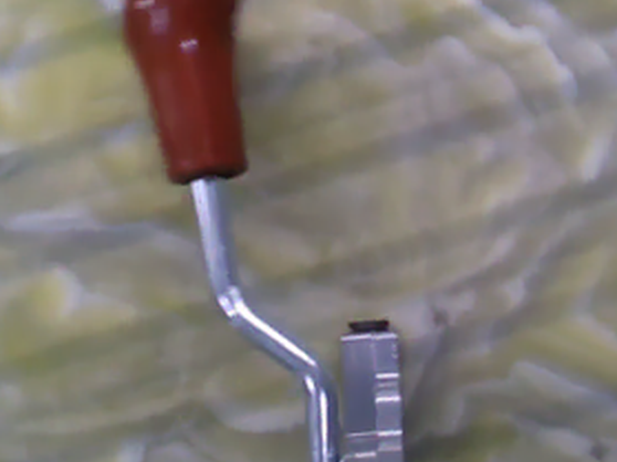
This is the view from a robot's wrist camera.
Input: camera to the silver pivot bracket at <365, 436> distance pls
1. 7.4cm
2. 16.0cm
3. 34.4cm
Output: 3.
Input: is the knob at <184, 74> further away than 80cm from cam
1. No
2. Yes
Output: 1.
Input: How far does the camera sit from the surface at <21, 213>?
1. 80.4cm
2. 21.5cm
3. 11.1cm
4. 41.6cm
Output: 4.
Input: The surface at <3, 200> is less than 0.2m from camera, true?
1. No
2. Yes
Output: 1.
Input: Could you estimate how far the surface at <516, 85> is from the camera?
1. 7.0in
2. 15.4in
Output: 2.
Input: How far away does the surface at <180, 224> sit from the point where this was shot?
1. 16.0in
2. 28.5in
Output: 1.
